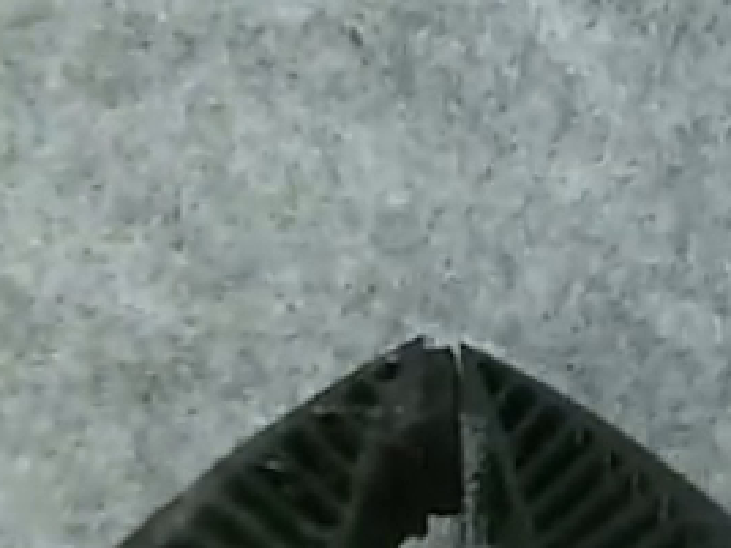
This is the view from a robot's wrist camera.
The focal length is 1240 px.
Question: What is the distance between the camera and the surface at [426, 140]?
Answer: approximately 14.6 centimeters

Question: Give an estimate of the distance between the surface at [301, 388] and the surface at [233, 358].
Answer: approximately 0.9 centimeters

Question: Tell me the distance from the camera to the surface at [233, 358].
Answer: approximately 14.8 centimeters

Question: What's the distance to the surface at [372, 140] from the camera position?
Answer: approximately 14.6 centimeters

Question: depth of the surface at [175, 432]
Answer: approximately 14.8 centimeters

